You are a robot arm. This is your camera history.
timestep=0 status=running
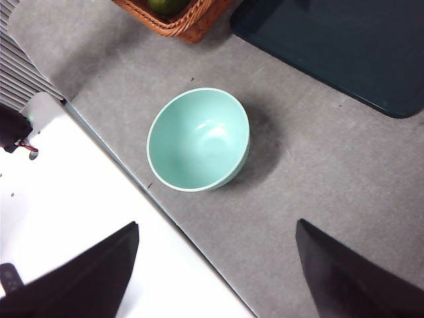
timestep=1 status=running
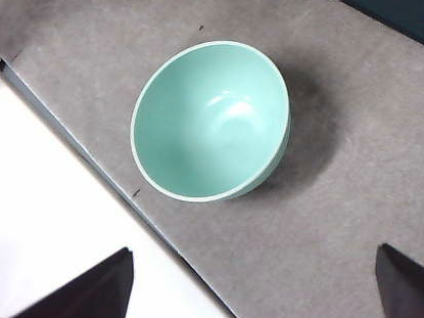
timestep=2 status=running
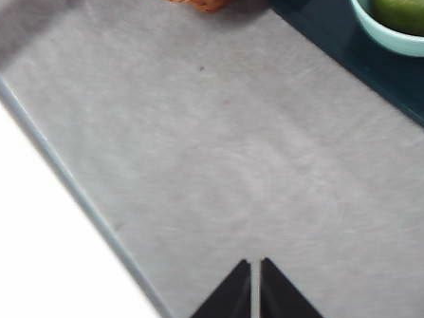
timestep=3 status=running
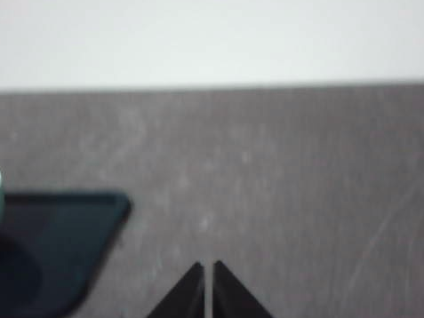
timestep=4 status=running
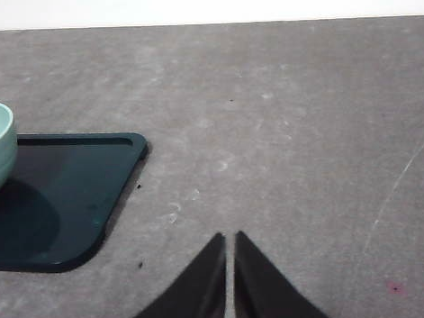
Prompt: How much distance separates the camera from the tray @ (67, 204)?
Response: Roughly 32.4 centimetres.

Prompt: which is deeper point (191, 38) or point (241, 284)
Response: Point (191, 38).

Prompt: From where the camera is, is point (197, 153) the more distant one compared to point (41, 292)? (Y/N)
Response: Y.

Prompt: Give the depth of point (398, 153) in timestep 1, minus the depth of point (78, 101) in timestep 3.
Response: -36.2 centimetres.

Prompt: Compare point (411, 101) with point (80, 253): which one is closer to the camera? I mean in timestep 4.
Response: Point (80, 253).

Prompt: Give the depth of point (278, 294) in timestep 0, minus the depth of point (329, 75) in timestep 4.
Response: -17.4 centimetres.

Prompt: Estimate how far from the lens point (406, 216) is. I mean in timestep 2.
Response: Roughly 30.1 centimetres.

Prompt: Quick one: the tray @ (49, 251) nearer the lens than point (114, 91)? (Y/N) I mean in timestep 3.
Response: Y.

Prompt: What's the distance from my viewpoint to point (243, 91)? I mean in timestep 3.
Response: Roughly 66.4 centimetres.

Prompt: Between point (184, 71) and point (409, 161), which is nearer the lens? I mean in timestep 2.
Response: Point (409, 161).

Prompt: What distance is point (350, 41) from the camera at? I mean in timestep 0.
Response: Roughly 34.9 centimetres.

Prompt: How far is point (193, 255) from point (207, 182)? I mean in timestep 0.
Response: Roughly 8.4 centimetres.

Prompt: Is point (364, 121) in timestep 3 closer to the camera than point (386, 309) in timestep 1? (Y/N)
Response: N.

